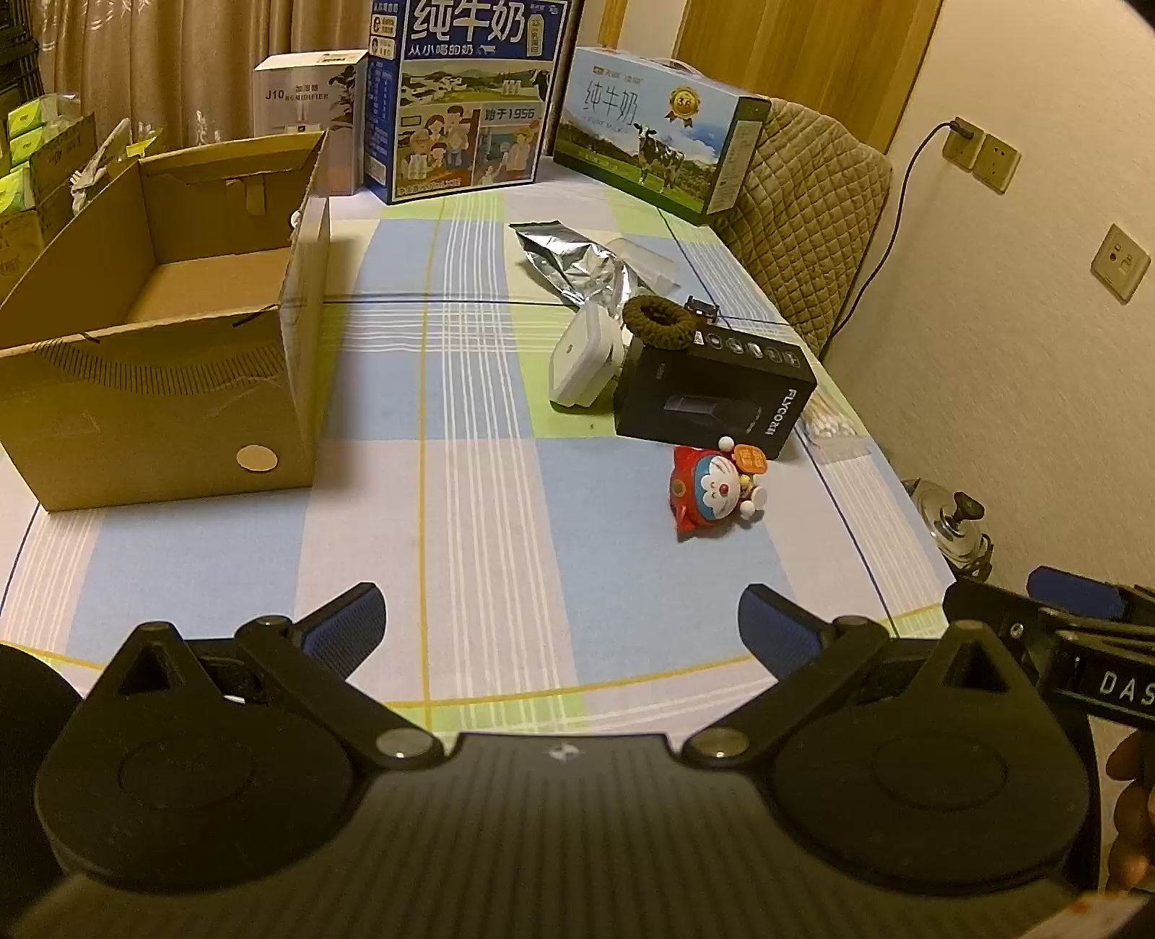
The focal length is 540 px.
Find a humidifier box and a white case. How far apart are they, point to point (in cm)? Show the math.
Humidifier box: at (310, 94), depth ≈ 47.5 cm
White case: at (582, 358), depth ≈ 36.0 cm
Difference across the image ≈ 47.3 cm
Depth difference = 47.5 − 36.0 = 11.5 cm
Straight-line distance = √(difference across the image² + depth difference²) = √(47.3² + 11.5²) = 48.7 cm
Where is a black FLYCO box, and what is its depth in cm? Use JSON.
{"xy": [715, 394], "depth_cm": 35.3}
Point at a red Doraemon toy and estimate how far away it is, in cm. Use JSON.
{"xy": [711, 487], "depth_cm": 31.0}
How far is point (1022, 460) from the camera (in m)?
0.634
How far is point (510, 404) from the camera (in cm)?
38.8
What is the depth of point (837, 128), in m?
0.756
